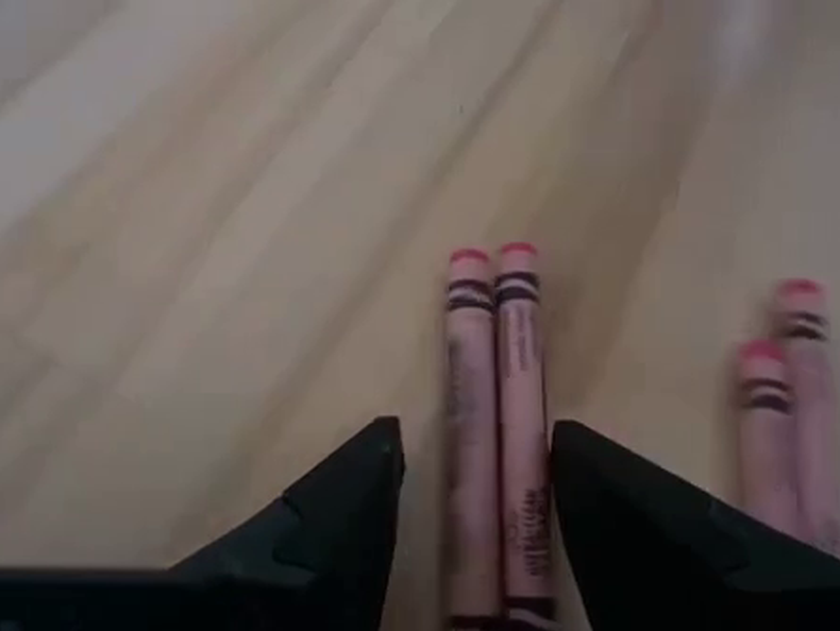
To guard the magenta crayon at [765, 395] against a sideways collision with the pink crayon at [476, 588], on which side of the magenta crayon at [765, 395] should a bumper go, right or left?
left
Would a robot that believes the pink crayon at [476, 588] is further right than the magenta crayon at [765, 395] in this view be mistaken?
yes
